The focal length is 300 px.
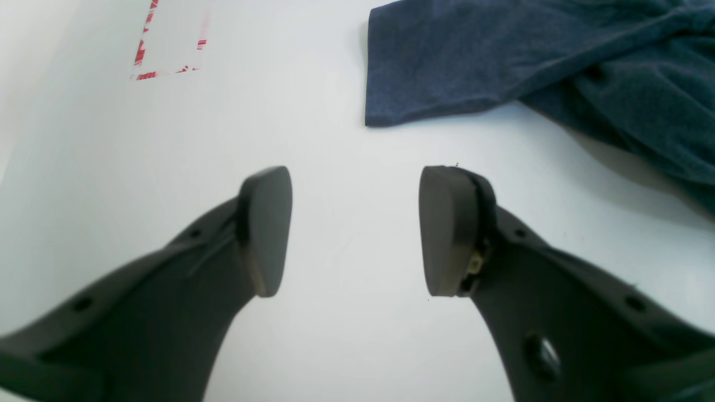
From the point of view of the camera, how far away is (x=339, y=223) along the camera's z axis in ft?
0.714

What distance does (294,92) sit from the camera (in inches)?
10.85

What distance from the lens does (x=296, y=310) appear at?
0.200m

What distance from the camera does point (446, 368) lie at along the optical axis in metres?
0.170

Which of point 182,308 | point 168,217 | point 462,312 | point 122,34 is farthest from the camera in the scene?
point 122,34

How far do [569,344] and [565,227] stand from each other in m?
0.153

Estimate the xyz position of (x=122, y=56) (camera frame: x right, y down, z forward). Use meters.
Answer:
(-0.286, -0.176, 0.356)

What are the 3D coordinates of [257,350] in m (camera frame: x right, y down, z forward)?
(-0.069, 0.095, 0.195)

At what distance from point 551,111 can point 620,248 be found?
102 mm

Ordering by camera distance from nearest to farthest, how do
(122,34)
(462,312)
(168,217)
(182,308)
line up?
(182,308) → (462,312) → (168,217) → (122,34)

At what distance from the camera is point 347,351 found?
0.184 metres

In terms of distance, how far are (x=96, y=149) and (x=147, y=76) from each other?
0.095 meters

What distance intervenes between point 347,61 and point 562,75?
0.172m

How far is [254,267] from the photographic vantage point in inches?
3.53

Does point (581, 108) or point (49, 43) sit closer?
point (581, 108)

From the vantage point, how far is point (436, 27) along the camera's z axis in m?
0.258

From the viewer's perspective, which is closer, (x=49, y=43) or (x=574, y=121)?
(x=574, y=121)

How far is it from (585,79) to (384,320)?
204 millimetres

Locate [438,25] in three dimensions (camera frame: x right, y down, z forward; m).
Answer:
(0.064, -0.152, 0.258)

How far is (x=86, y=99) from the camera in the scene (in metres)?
0.335

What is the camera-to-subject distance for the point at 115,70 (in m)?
0.347

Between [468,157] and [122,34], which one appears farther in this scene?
[122,34]

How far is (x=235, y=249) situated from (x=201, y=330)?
0.069ft
